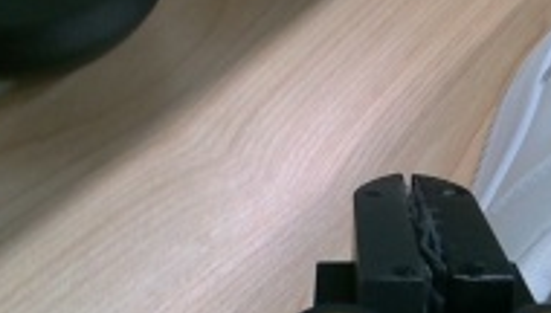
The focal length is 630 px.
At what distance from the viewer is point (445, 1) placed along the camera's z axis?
250 mm

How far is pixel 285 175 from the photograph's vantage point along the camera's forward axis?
0.659 feet

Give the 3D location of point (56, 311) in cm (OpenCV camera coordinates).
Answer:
(-5.8, 4.2, 17.1)

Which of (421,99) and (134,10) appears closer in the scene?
(134,10)

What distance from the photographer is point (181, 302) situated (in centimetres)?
17.6

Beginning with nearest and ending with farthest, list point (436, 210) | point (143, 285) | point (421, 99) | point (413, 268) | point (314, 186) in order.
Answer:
point (413, 268), point (436, 210), point (143, 285), point (314, 186), point (421, 99)

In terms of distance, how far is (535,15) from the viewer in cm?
25.4

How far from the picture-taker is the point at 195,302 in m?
0.177

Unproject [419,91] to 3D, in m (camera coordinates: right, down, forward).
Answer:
(0.052, -0.023, 0.225)

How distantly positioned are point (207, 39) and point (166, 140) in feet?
0.140

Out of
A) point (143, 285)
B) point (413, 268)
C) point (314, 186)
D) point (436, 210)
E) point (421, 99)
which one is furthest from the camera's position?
point (421, 99)

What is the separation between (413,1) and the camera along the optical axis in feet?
0.811

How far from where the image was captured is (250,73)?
8.61 inches

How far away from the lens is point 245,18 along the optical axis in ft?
0.756

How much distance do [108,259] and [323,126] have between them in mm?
80

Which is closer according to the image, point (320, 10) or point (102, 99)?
point (102, 99)

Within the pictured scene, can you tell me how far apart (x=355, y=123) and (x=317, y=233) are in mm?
44

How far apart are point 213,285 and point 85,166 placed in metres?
0.052

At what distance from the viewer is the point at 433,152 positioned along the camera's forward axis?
0.213 metres

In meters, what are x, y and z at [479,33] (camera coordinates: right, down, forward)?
(0.080, -0.048, 0.245)

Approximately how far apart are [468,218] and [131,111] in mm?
132

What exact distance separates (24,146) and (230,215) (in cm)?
6.3

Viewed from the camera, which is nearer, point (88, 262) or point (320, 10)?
point (88, 262)
